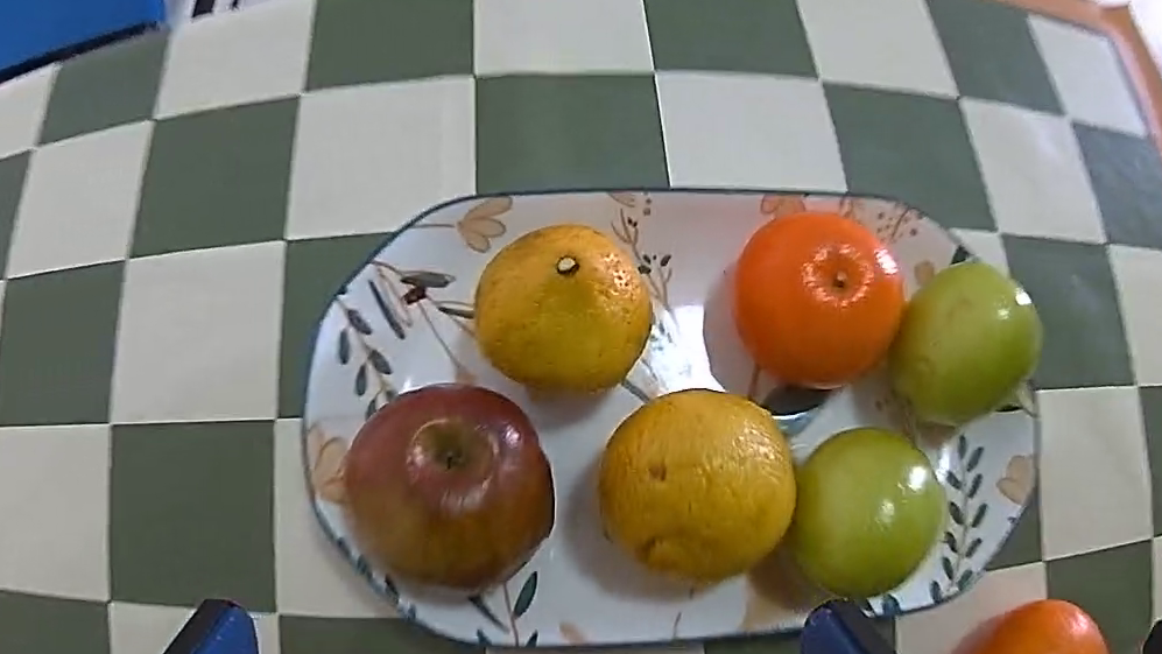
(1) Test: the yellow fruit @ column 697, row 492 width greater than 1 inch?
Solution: yes
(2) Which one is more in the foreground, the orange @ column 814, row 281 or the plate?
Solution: Closer: the orange
